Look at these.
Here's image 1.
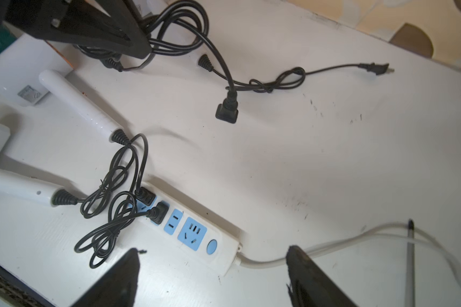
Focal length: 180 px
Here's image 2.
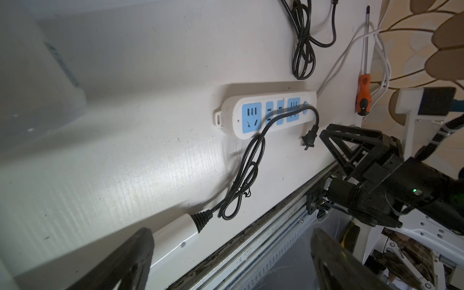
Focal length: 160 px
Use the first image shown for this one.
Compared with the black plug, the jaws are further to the right in the image.
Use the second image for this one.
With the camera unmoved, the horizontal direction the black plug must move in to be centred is left.
